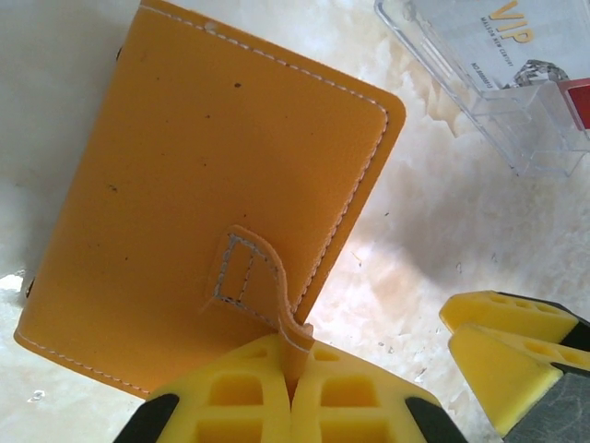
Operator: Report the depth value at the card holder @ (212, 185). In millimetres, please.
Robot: 88 millimetres
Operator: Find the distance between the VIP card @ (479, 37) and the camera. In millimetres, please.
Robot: 170 millimetres
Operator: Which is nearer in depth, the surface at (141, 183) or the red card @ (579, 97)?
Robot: The surface at (141, 183)
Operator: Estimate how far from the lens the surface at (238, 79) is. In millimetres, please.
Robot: 84 millimetres
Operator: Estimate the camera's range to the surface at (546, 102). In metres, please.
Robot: 0.248 metres
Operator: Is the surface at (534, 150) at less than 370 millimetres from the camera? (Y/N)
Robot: Y
